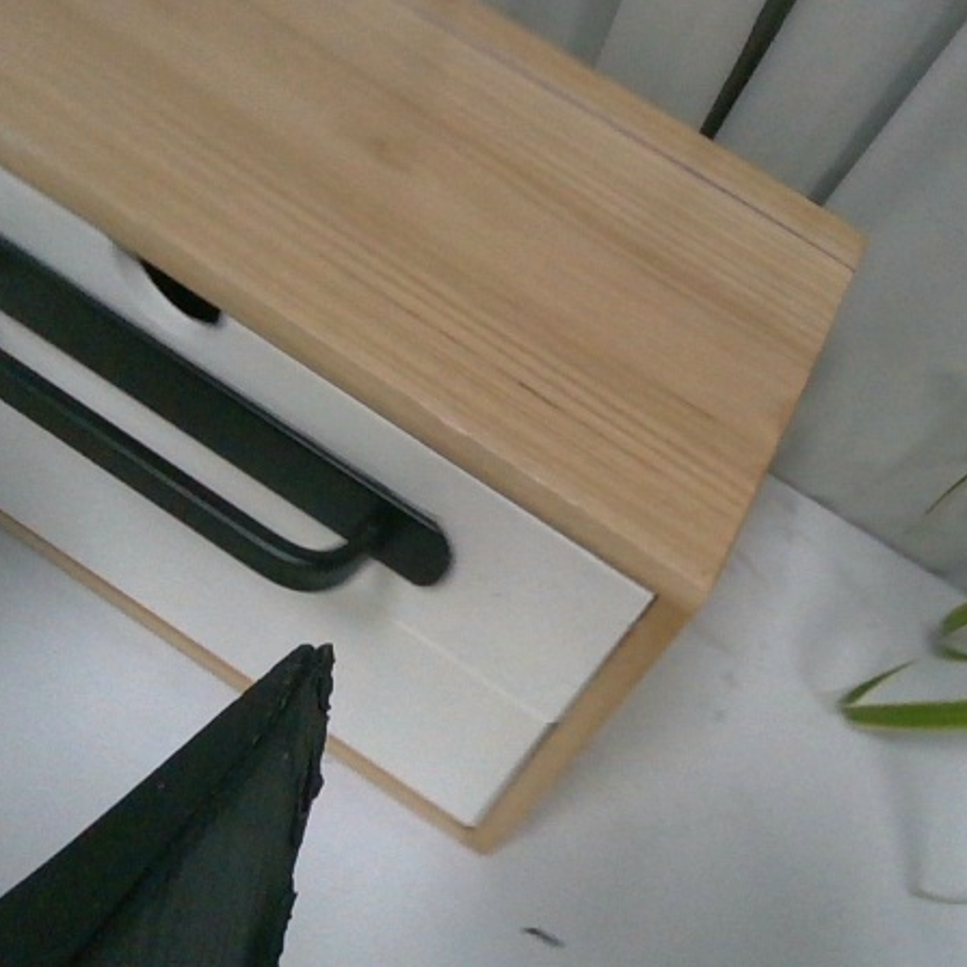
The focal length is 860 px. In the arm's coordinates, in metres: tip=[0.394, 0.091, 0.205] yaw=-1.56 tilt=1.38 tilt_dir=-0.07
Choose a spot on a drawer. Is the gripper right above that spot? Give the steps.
Drawer: pixel (535, 580)
Going straight down, the gripper lands at: (451, 896)
Error right in the image ≈ 0.021 m
Error up in the image ≈ 0.099 m
Image right, in the arm's axes = (cos(yaw), sin(yaw)) = (cos(-1.56), sin(-1.56)) = (0.011, -1.000)
Image up, in the arm's axes = (-sin(yaw), cos(yaw)) = (1.000, 0.011)
Move = error right × image right + error up × image up = 0.021 × (0.011, -1.000) + 0.099 × (1.000, 0.011) = (0.099, -0.020) m
Target = tip + move = (0.394, 0.091) + (0.099, -0.020) = (0.493, 0.071) m
Distance to move = √(0.099² + (-0.020)²) = 0.101 m
Lined up (within 0.02 m)? 0.101 ≥ 0.02, so no
